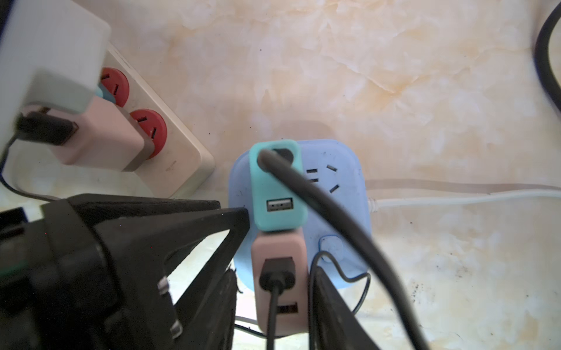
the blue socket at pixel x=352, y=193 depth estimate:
13.8 centimeters
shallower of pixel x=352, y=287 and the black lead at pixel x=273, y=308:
the black lead at pixel x=273, y=308
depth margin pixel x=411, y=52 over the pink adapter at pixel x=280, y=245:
9.0 centimeters
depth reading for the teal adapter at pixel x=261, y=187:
9.4 centimeters
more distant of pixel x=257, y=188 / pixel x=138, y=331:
pixel x=257, y=188
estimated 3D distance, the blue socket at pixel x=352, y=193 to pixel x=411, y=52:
14.2 centimeters
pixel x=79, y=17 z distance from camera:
6.4 centimeters
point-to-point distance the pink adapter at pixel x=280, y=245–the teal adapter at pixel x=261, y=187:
2.6 centimeters
